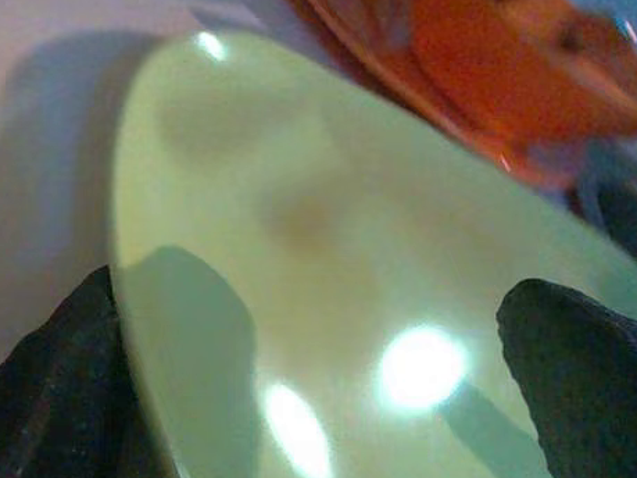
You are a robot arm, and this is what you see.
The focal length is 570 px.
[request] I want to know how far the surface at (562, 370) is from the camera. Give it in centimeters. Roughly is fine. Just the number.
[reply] 9
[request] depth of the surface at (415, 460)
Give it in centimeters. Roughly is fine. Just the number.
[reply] 12
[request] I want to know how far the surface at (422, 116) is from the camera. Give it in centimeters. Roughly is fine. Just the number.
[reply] 24
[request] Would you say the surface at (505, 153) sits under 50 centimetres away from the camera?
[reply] yes
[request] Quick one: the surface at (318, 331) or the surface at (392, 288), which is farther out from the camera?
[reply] surface at (392, 288)
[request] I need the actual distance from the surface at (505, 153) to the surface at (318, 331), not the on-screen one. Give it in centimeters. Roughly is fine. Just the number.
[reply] 17
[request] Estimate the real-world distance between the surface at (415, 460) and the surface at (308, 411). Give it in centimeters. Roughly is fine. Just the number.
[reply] 3
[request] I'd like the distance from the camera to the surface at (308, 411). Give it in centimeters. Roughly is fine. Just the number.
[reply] 11
